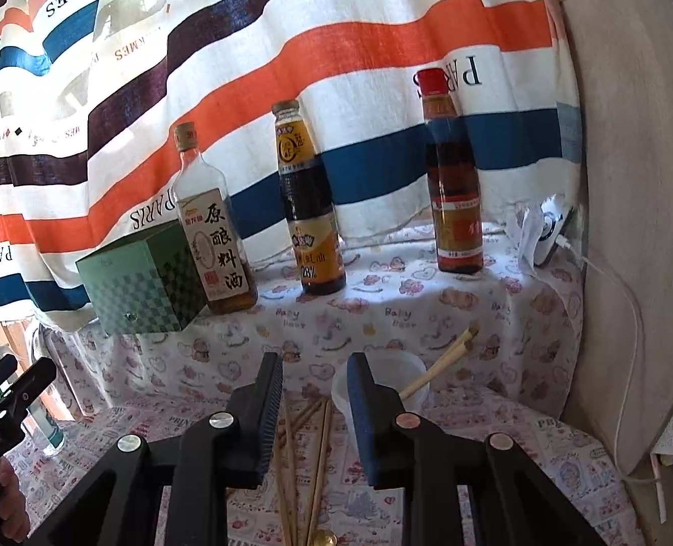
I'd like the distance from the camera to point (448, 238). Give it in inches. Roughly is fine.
around 14 in
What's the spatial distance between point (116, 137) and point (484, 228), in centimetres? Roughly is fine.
around 58 cm
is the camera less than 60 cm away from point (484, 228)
yes
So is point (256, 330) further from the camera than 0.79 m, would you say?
no
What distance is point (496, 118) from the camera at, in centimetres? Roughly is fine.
around 27 cm
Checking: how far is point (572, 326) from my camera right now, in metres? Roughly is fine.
around 0.29 m
